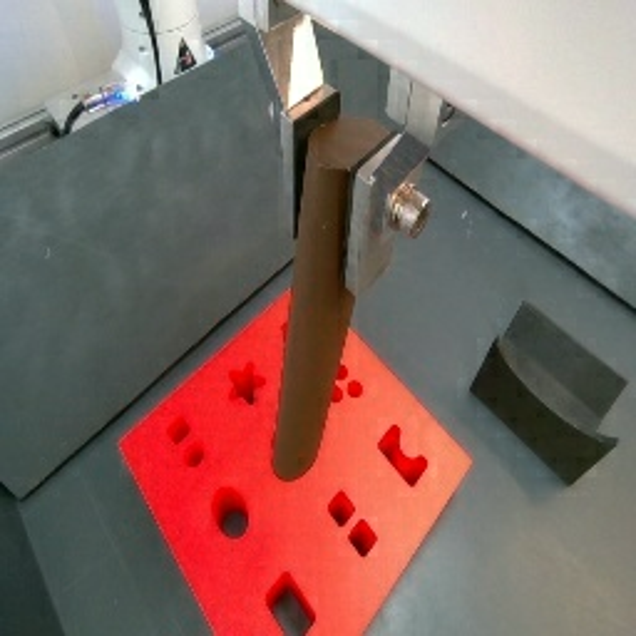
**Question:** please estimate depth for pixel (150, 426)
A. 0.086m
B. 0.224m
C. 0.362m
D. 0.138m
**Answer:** C. 0.362m

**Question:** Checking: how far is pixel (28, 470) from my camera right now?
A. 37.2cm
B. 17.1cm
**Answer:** A. 37.2cm

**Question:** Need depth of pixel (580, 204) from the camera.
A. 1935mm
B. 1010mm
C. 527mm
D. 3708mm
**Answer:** C. 527mm

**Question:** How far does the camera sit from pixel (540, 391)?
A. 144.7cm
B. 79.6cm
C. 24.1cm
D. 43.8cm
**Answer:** D. 43.8cm

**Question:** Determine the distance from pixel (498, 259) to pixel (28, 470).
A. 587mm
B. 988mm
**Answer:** A. 587mm

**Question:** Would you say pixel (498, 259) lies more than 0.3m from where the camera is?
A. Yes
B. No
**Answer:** A. Yes

